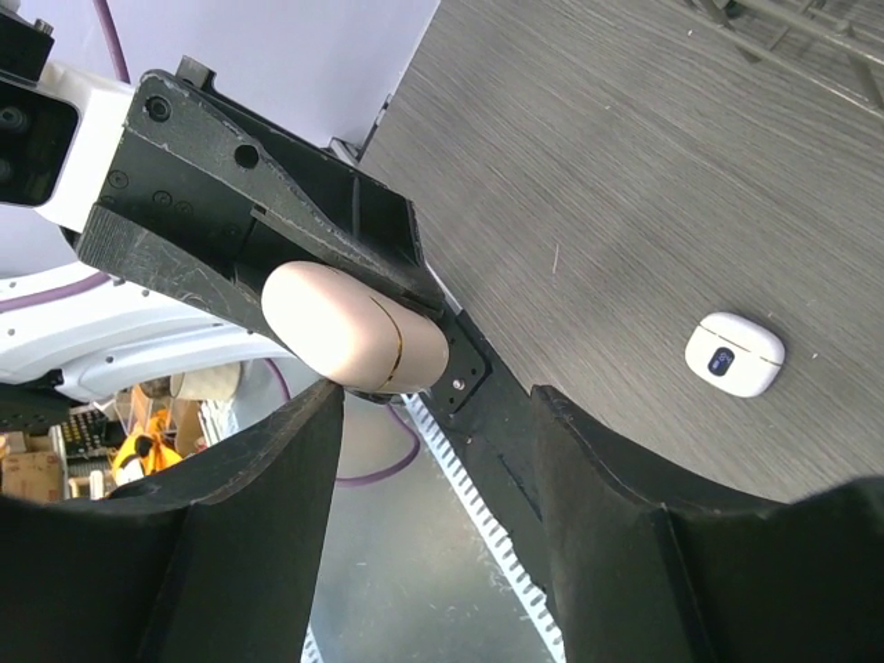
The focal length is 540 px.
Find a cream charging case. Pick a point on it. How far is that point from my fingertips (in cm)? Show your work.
Where the fingertips would meet: at (433, 396), depth ~ 14.9 cm
Cream charging case: at (732, 352), depth ~ 32.7 cm
Ahead = object depth - fingertip depth = 32.7 - 14.9 = 17.8 cm
Right of the fingertips ~ 17.9 cm
Down from the fingertips ~ -0.5 cm
Straight-line distance = sqrt(ahead**2 + right**2 + down**2) = sqrt(17.8**2 + 17.9**2 + (-0.5)**2) = 25.2 cm
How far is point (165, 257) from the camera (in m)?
0.183
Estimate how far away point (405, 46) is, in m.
0.667
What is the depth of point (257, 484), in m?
0.082
